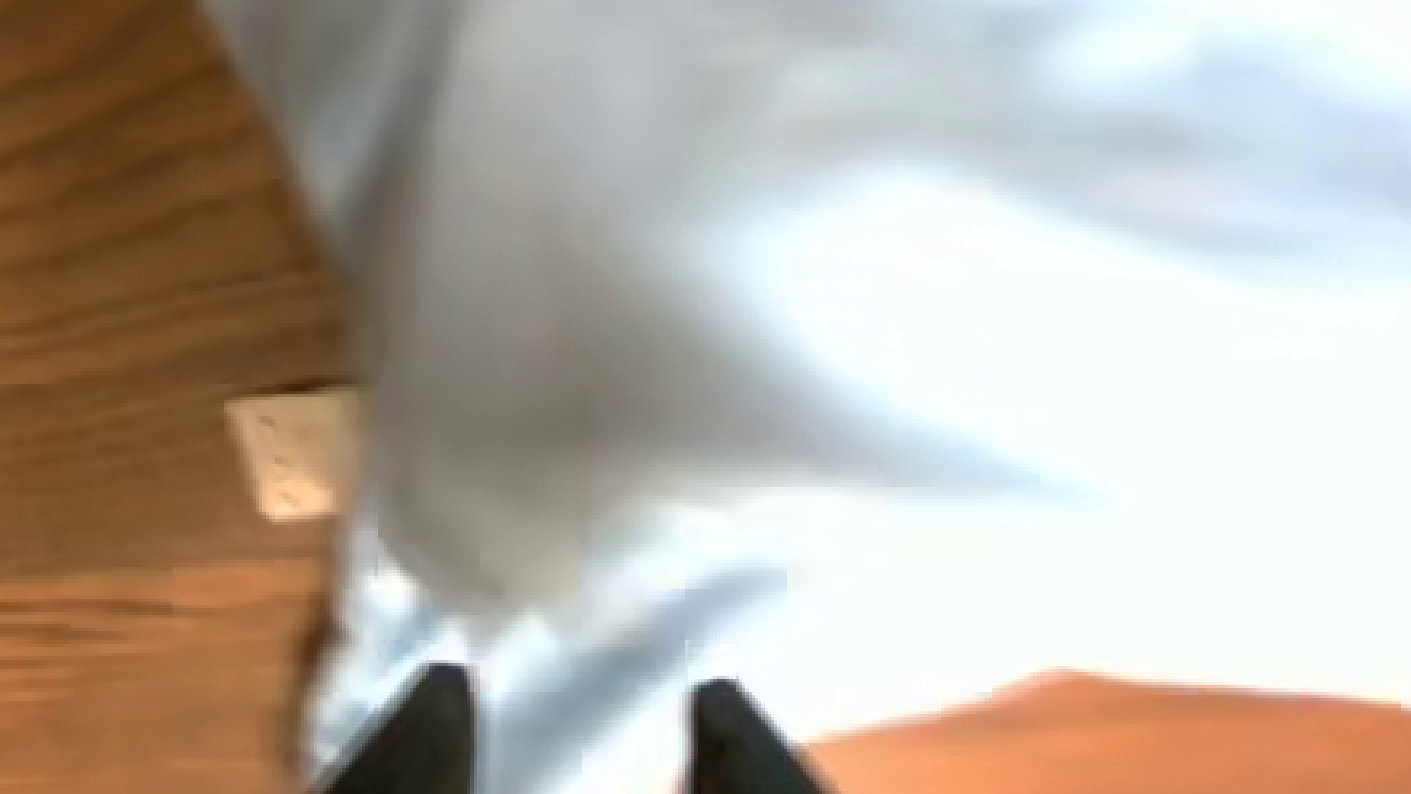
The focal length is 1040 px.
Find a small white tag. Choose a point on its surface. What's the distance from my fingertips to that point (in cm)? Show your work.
Where the fingertips would meet: pixel (577, 717), depth: about 9.5 cm
Small white tag: pixel (289, 453), depth: about 17.8 cm
Forward = object depth - fingertip depth = 17.8 - 9.5 = 8.3 cm
Right of the fingertips: about -5.0 cm
Down from the fingertips: about -1.6 cm
Distance = sqrt(forward^2 + right^2 + down^2) = sqrt(8.3^2 + (-5.0)^2 + (-1.6)^2) = 9.8 cm
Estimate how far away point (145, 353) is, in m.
0.165
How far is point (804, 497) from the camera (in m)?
0.186
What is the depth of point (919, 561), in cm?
19.9
